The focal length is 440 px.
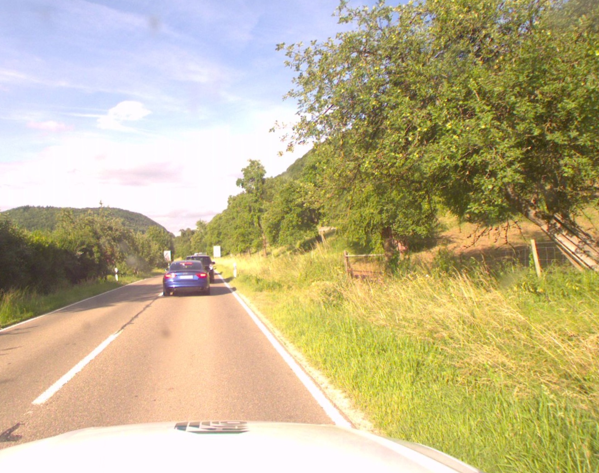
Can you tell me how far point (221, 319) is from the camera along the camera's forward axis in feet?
33.8

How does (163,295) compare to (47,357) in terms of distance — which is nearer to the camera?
(47,357)

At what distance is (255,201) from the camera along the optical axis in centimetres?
4275

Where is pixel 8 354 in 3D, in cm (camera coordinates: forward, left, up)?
(639, 473, -190)

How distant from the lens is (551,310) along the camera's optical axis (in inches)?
274

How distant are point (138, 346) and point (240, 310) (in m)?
5.25

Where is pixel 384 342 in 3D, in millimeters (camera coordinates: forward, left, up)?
(6756, -1146, -1515)

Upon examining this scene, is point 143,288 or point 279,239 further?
point 279,239

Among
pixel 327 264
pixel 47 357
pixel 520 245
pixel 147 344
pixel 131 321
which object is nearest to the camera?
pixel 47 357

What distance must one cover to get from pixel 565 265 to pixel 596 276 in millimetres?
439

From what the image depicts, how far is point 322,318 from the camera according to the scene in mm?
9037

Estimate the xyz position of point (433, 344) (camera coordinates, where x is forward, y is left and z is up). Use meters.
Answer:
(6.53, -1.74, -1.46)

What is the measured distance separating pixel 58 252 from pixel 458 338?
25.6 meters

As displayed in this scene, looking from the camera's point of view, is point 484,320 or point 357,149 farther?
point 357,149

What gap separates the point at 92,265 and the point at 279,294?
18.8 m

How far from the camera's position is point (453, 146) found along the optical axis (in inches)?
270

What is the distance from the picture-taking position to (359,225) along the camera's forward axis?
73.7 ft

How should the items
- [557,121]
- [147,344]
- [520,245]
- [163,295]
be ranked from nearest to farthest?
1. [147,344]
2. [557,121]
3. [163,295]
4. [520,245]

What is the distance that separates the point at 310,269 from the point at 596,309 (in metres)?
13.6

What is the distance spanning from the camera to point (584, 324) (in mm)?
5661

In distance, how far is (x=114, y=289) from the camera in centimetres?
2116

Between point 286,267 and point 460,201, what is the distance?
14755mm

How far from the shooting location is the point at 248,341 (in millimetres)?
7829
